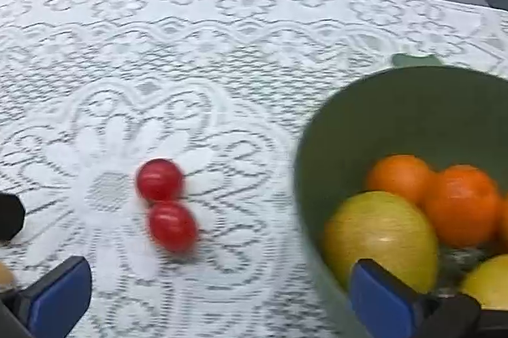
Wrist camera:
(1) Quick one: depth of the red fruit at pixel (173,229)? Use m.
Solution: 0.274 m.
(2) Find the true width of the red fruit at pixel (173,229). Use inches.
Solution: 1.1 in.
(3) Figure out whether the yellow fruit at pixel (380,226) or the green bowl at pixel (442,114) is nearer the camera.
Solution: The yellow fruit.
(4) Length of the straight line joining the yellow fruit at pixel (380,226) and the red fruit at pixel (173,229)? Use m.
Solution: 0.115 m.
